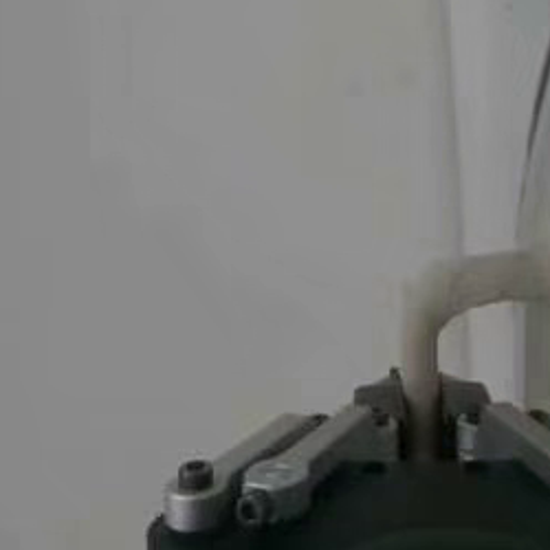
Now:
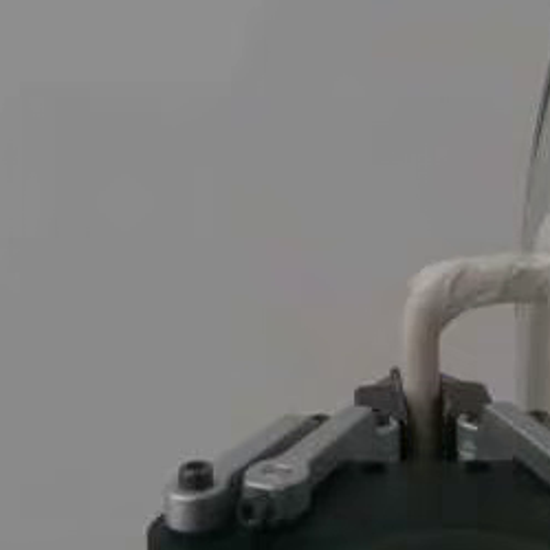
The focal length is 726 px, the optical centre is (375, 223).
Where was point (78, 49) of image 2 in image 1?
out of view
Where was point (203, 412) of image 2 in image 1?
out of view
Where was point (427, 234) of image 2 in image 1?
out of view
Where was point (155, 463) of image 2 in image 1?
out of view
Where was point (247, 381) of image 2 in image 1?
out of view
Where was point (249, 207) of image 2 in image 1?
out of view
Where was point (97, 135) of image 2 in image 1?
out of view
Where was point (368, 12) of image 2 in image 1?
out of view
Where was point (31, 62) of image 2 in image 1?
out of view
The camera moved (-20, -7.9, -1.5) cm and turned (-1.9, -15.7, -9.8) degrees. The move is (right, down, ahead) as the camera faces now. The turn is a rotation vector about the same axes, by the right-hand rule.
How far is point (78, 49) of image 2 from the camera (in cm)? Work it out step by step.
Same point in image 1: out of view, so can't triangulate
Depth ≈ 50.7 cm
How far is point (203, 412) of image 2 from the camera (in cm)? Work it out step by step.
Same point in image 1: out of view, so can't triangulate
Depth ≈ 50.8 cm
